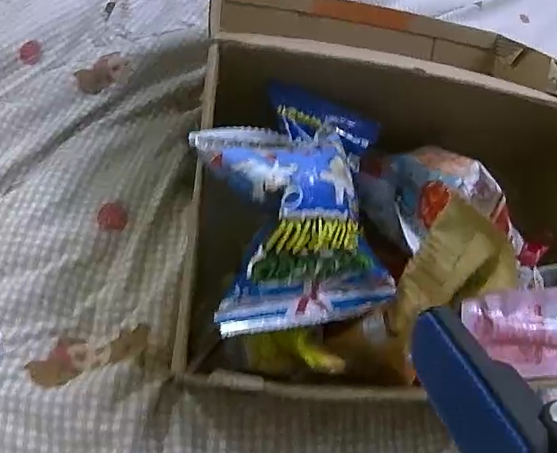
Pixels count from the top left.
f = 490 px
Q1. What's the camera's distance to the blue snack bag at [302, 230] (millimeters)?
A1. ~207 mm.

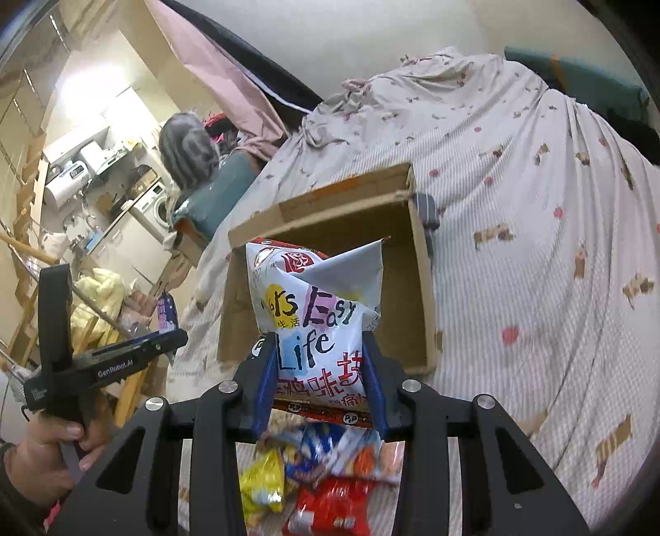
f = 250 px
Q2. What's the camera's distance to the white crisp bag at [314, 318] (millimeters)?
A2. ~110 mm.

